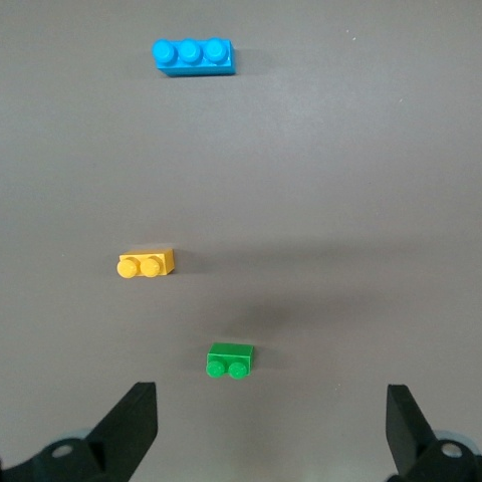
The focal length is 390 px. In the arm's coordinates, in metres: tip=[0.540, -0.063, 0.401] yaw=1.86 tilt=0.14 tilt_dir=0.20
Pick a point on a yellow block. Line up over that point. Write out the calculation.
Yellow block: pixel (136, 263)
Going straight down, the gripper lands at: (294, 223)
Gap right in the picture ≈ -0.215 m
Gap up in the picture ≈ -0.042 m
Picture right, in the arm's axes = (cos(yaw), sin(yaw)) = (cos(1.86), sin(1.86)) = (-0.285, 0.958)
Picture up, in the arm's axes = (-sin(yaw), cos(yaw)) = (-0.958, -0.285)
Move = gap right * picture right + gap up * picture up = -0.215 * (-0.285, 0.958) + (-0.042) * (-0.958, -0.285) = (0.102, -0.194) m
New position = tip + move = (0.540, -0.063) + (0.102, -0.194) = (0.642, -0.257) m
Length of the move = sqrt(0.102^2 + (-0.194)^2) = 0.219 m
Lined up already (within 0.02 m)? 0.219 >= 0.02, so no
